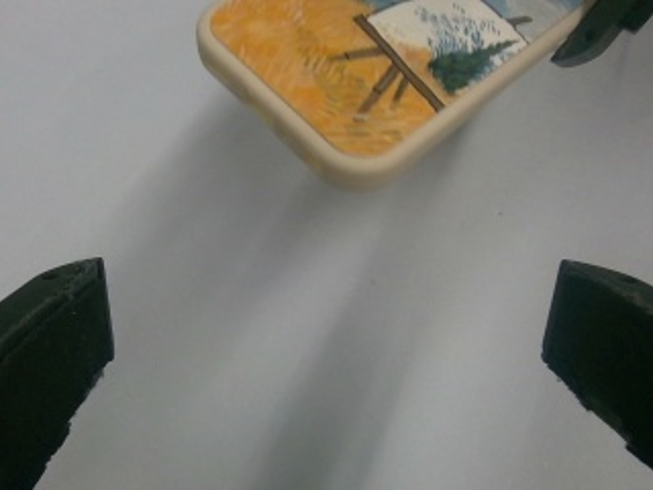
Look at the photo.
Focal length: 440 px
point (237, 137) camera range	22.8 centimetres
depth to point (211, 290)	18.8 centimetres
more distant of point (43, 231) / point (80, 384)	Point (43, 231)
